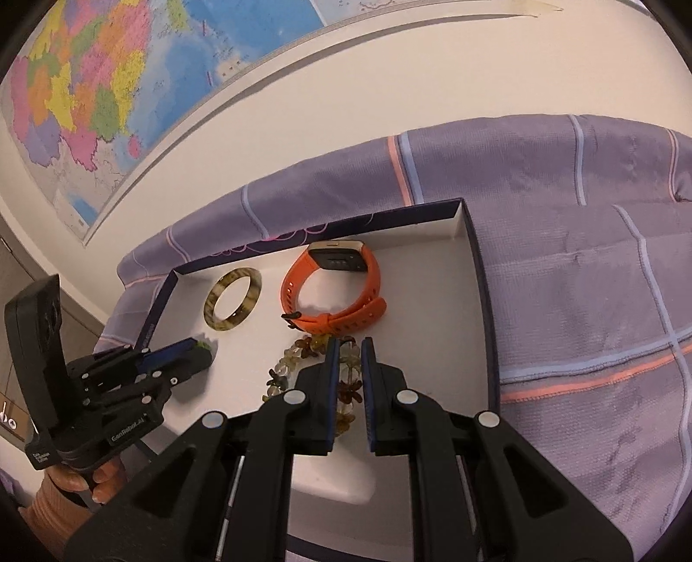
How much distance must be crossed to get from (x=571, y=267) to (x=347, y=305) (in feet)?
0.471

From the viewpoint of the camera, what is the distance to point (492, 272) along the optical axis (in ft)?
0.461

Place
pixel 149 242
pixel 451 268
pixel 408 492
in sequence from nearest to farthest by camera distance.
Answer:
pixel 408 492 → pixel 451 268 → pixel 149 242

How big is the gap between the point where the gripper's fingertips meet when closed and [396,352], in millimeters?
26

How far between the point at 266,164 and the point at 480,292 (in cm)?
24.0

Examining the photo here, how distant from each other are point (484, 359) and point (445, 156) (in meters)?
0.160

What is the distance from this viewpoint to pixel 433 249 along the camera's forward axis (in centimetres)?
16.5

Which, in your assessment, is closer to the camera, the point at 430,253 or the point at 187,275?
the point at 430,253

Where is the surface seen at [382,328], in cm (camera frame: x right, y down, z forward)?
(2.0, 2.8, 14.8)

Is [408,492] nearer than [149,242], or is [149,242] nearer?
[408,492]

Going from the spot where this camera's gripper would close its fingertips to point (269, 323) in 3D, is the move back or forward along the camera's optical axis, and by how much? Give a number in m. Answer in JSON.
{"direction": "forward", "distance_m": 0.057}

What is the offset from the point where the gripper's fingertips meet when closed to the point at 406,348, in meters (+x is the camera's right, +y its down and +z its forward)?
(0.030, 0.001, 0.007)

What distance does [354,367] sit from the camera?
129 mm

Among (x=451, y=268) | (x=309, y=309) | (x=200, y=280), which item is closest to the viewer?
(x=451, y=268)

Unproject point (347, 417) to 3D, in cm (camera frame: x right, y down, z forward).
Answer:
(0.0, 6.8, 11.8)

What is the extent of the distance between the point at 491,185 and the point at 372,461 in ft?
0.721

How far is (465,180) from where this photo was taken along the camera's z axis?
19.9 cm

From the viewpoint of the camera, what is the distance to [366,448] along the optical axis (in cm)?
11.1

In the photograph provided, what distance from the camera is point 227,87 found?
0.182 metres

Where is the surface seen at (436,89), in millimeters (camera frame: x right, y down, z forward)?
(72, -155, 168)

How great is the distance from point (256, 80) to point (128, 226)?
39.3 centimetres

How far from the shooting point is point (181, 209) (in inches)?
12.58

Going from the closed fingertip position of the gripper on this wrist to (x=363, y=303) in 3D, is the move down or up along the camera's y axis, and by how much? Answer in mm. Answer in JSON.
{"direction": "up", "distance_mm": 23}

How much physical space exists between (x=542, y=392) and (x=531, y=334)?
0.031 m

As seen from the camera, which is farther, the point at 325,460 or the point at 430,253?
the point at 430,253

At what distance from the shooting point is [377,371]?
3.57 inches

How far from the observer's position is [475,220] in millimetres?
169
